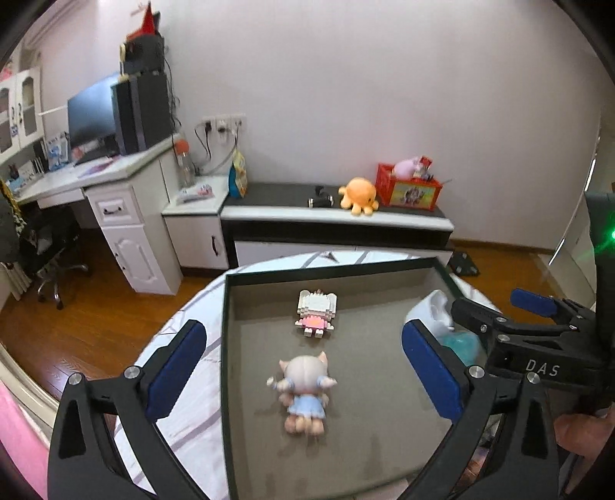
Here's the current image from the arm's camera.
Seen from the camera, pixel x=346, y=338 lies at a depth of 258mm.
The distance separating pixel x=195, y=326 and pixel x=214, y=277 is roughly 1247mm.
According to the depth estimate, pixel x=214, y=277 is 1261mm from the camera.
